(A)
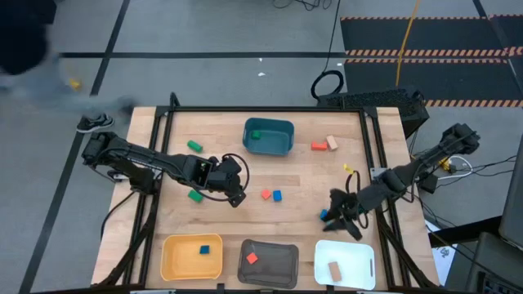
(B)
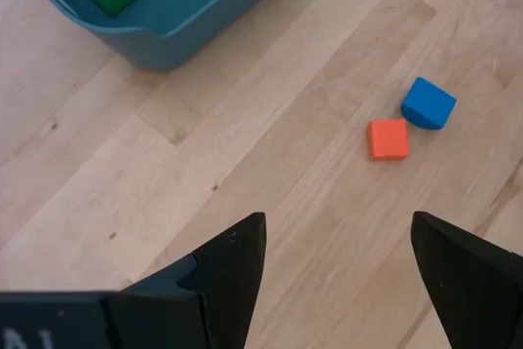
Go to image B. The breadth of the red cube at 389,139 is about 3.1 cm.
